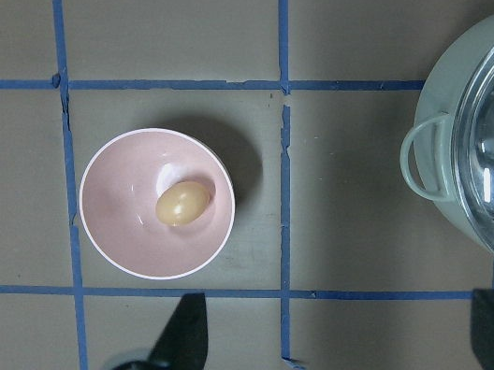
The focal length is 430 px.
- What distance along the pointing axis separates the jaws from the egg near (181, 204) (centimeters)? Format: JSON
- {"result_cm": 28.3}
